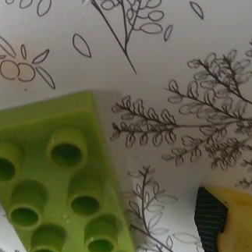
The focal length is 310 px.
**how far should the hand go to the side and up or down to be in front of the green brick located at (51, 189)
Answer in millimeters. A rough figure will do. Don't use digits.**
left eleven millimetres, then up fourteen millimetres

**So how far away from us is the green brick located at (51, 189) in this picture, in millimeters? A rough figure will do. Don't use digits.**
seventy-nine millimetres

